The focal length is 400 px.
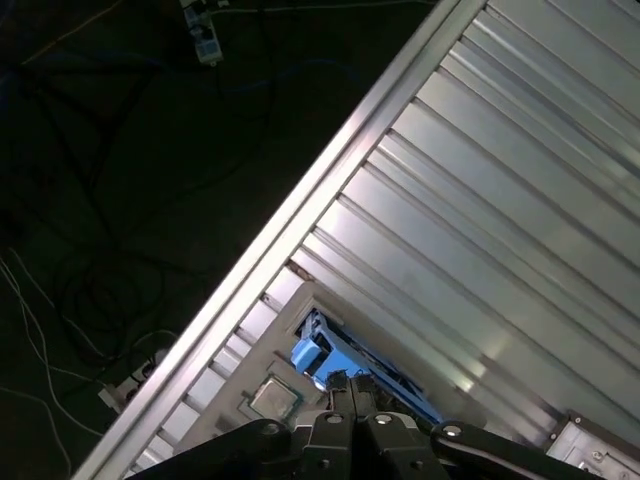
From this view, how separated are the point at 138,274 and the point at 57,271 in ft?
0.814

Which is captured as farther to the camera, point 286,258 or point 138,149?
point 138,149

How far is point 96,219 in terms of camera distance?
118.1 centimetres

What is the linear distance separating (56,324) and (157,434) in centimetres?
104.2

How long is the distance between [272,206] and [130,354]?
0.615 metres

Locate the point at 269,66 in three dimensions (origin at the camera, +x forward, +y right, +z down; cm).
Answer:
(120.5, -15.4, -54.6)

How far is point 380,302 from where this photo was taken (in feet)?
1.228

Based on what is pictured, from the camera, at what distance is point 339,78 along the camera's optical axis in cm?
121.5

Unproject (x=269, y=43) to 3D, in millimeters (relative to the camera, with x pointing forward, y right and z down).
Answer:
(1207, -155, -618)

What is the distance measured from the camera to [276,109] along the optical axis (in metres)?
1.201

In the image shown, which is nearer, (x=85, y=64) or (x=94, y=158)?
(x=85, y=64)

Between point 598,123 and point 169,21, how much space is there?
1.216 metres

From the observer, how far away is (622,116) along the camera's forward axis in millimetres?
385

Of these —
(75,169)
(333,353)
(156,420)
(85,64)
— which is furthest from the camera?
(75,169)

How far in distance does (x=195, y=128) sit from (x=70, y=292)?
622 millimetres

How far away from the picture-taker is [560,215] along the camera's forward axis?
14.98 inches

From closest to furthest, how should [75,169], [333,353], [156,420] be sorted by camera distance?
[333,353] → [156,420] → [75,169]

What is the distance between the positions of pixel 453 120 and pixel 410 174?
6.8 cm

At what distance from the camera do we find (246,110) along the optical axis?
3.928ft

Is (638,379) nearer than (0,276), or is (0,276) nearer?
(638,379)

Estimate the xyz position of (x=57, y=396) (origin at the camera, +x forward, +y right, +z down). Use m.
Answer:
(1.181, -0.793, 0.458)

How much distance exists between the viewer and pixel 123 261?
118.1 cm

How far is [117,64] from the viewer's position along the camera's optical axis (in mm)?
1051
